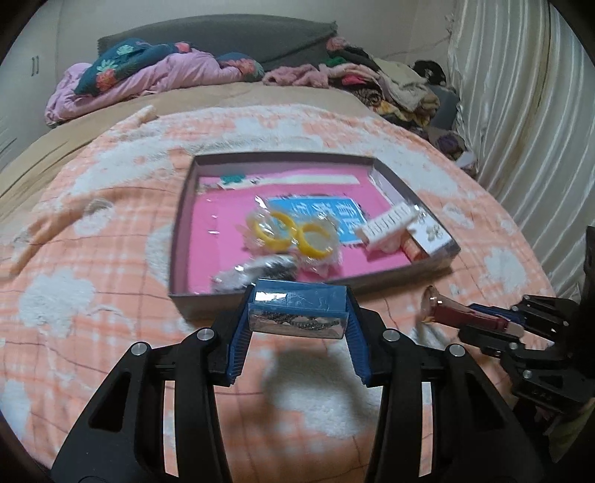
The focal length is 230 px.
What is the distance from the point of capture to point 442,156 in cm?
57.5

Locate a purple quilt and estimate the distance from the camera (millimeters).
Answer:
[149, 71], 849 millimeters

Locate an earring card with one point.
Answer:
(431, 234)

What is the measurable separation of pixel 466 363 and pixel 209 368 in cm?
8.8

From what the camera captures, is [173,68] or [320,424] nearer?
[320,424]

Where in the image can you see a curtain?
(521,112)

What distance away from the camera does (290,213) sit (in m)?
0.272

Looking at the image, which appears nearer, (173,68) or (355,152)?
(355,152)

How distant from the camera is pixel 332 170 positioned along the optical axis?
36.5 cm

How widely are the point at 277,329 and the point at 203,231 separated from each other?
0.577 feet

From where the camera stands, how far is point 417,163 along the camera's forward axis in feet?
1.643

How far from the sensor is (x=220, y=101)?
0.733 m

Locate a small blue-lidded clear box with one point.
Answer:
[298, 310]

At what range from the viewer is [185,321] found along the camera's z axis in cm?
16.4

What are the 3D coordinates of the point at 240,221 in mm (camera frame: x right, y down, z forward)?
(-65, -17, 255)

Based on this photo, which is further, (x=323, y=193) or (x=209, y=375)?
(x=323, y=193)

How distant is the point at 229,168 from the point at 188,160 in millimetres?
95

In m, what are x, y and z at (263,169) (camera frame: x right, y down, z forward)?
(-0.050, -0.101, 0.335)

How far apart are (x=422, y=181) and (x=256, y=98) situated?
0.741 metres

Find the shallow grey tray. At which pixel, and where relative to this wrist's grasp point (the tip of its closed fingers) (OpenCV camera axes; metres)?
(179, 238), offset (-0.109, -0.033, 0.063)

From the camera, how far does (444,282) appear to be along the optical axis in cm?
23.3

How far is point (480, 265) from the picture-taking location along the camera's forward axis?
0.259 metres
